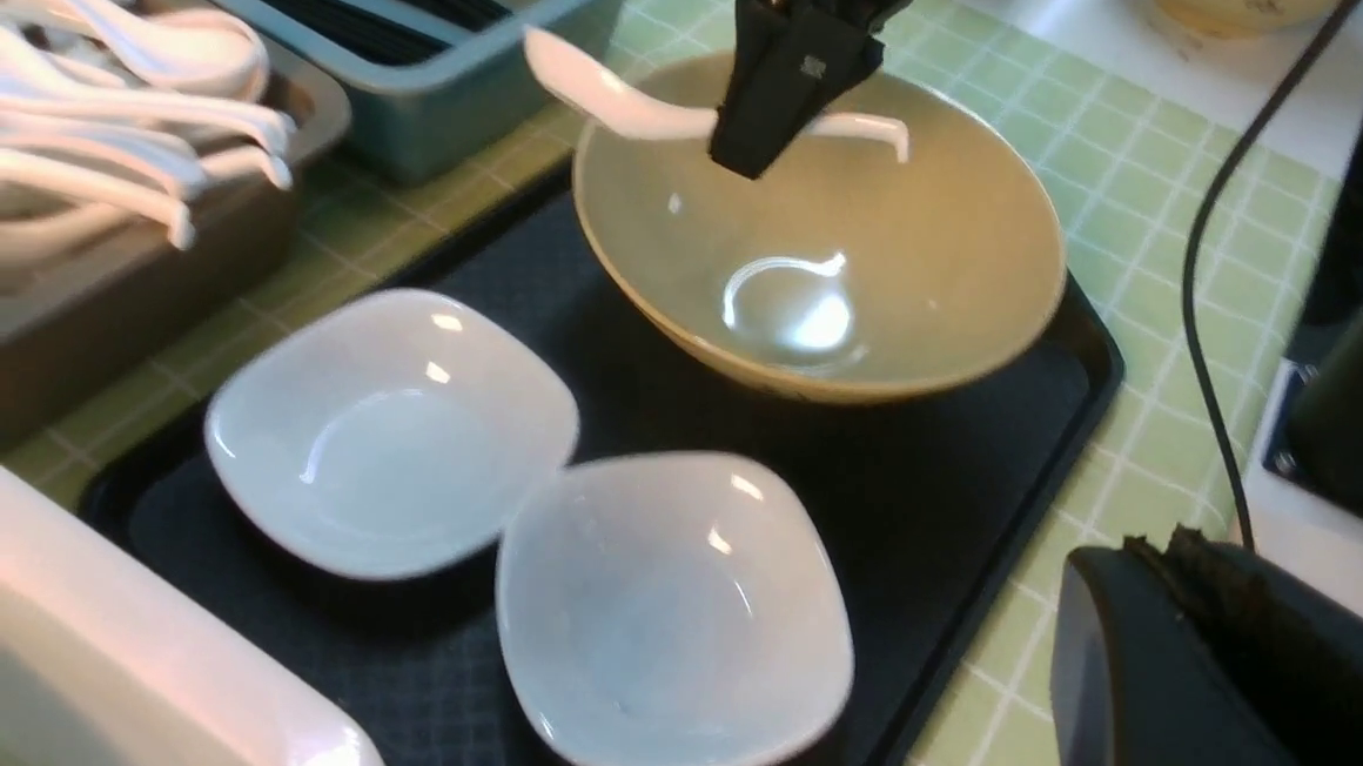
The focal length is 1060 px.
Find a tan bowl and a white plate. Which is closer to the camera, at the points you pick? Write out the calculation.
Tan bowl: pixel (853, 276), depth ≈ 54.7 cm
White plate: pixel (389, 429), depth ≈ 44.3 cm
Compare the depths: 44.3 < 54.7
Closer: white plate
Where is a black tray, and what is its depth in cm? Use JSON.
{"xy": [926, 476], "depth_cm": 48.1}
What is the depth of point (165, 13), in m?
0.48
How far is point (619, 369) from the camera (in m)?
0.50
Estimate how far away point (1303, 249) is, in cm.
65.0
